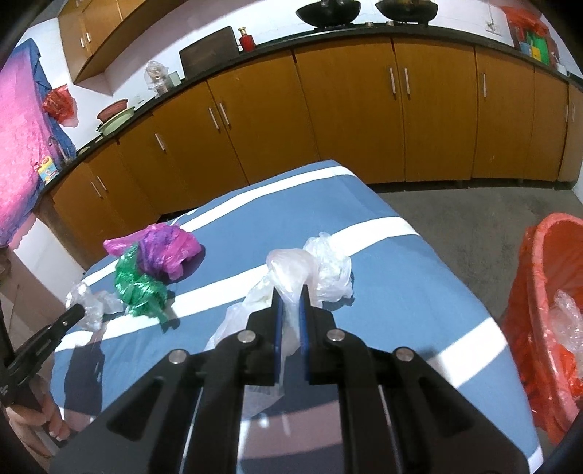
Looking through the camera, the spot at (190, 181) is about 114.4 cm away.
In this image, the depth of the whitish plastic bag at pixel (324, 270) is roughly 14.5 cm.
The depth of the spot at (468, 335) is 10.4 cm.
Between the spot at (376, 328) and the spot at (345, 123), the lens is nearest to the spot at (376, 328).
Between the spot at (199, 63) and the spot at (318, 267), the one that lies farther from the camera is the spot at (199, 63).
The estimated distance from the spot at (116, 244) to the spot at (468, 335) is 36.2 cm.
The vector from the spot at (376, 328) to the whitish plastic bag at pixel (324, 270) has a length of 5.4 cm.
